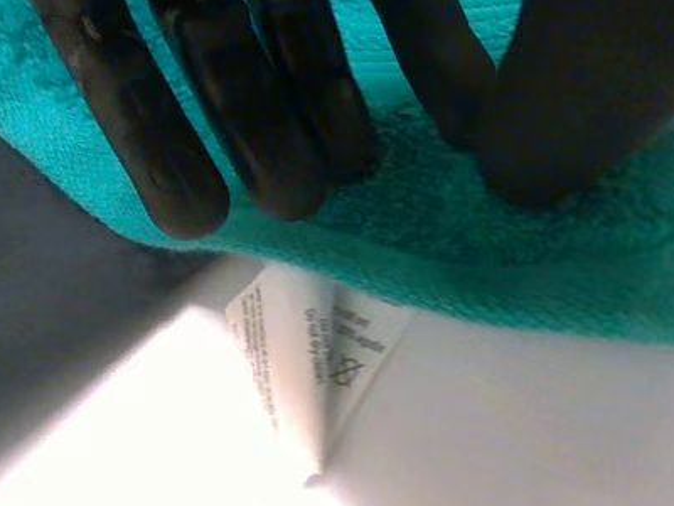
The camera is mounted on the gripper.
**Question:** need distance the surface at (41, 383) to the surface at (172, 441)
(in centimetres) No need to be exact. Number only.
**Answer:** 4

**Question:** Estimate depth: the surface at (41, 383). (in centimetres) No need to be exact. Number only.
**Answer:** 17

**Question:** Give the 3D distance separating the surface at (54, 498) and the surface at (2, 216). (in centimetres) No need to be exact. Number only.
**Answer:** 7

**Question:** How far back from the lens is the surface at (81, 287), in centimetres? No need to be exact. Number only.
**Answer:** 16

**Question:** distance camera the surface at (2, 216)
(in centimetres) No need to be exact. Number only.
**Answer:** 17

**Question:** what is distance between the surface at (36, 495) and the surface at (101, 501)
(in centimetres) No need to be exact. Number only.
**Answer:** 2

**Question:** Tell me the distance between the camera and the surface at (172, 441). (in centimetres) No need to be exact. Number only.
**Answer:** 15

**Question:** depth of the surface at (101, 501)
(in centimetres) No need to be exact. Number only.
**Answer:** 15

